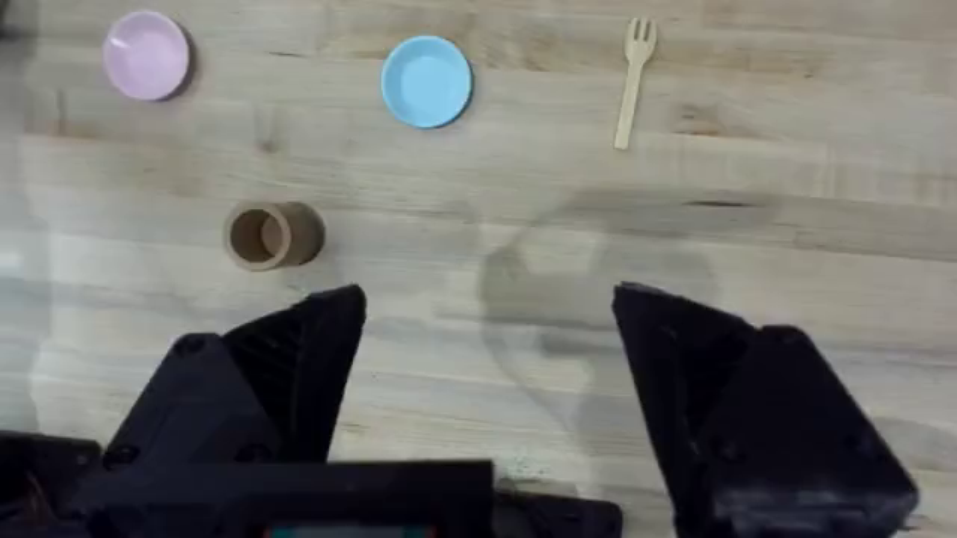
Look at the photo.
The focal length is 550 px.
| the light-blue plate at x=426, y=72 - width | 8 cm |
| the pink plate at x=144, y=45 distance from the light-blue plate at x=426, y=72 | 26 cm |
